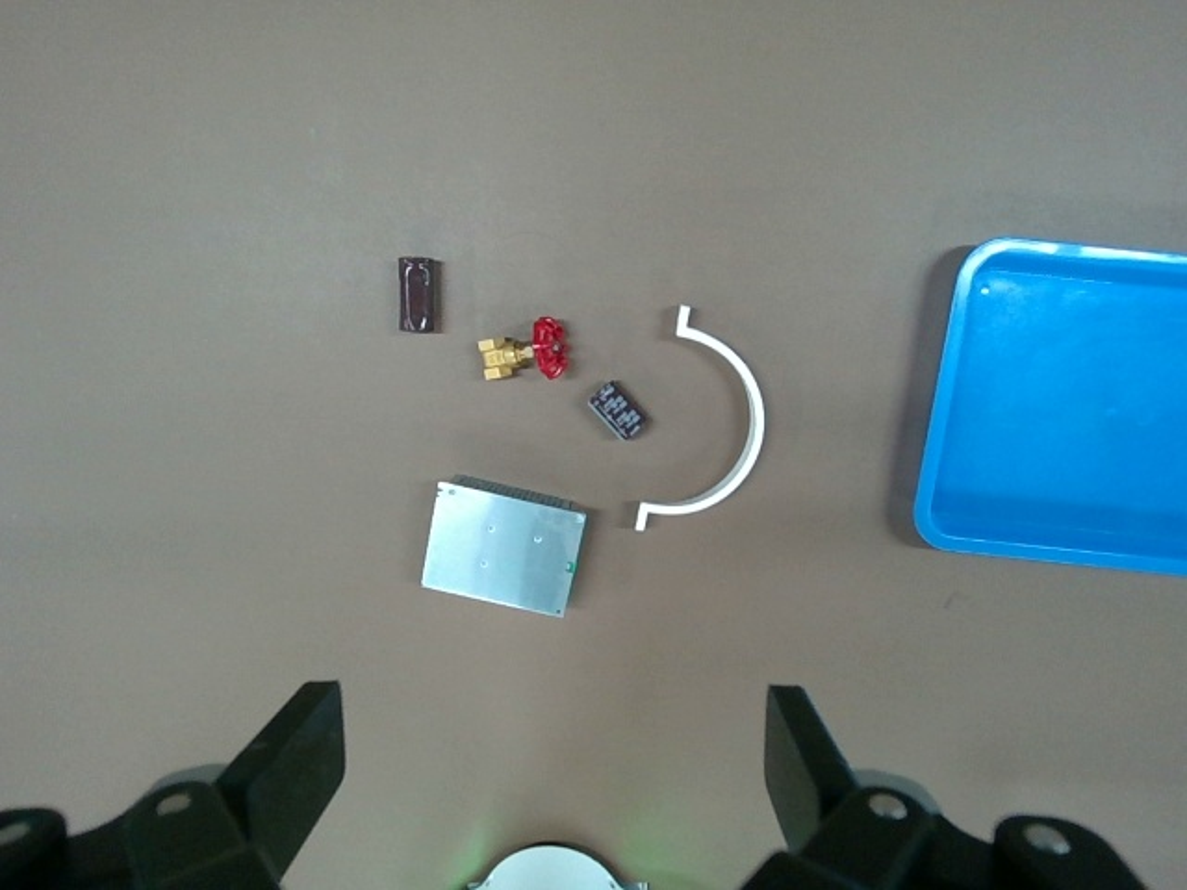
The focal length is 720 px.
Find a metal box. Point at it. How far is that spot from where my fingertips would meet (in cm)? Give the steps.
Where the fingertips would meet: at (554, 724), depth ≈ 16.4 cm
Metal box: at (505, 546), depth ≈ 62.8 cm
Ahead = object depth - fingertip depth = 62.8 - 16.4 = 46.4 cm
Right of the fingertips ≈ -7.2 cm
Down from the fingertips ≈ 1.9 cm
Distance = sqrt(ahead^2 + right^2 + down^2) = sqrt(46.4^2 + (-7.2)^2 + 1.9^2) = 47.0 cm
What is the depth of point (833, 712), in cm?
68.8
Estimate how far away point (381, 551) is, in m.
0.673
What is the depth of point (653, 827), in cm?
71.9
